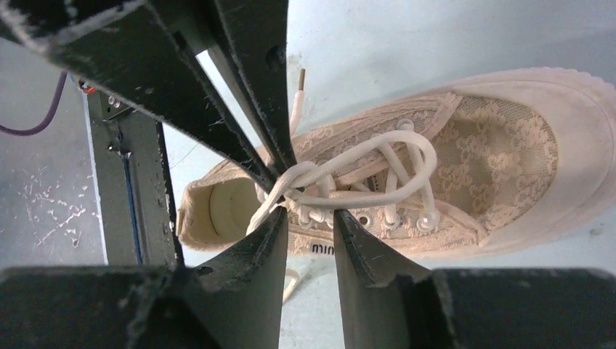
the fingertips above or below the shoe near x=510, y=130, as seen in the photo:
below
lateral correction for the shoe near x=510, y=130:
right: 3.7 in
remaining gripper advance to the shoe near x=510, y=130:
1.1 in
